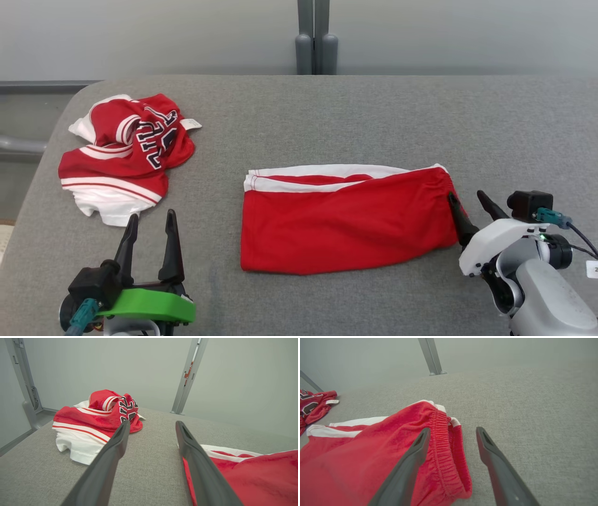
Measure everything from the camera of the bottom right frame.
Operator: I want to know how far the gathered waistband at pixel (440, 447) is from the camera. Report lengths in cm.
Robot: 11.5 centimeters.
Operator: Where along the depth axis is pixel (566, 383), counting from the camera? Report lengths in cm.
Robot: 20.5 centimeters.
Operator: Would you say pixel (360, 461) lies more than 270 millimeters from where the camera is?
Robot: No.
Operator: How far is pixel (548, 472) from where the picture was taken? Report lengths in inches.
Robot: 4.9 inches.
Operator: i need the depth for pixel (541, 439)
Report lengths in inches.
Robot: 5.8 inches.
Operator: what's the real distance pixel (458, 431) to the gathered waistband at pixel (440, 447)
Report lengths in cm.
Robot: 5.2 centimeters.
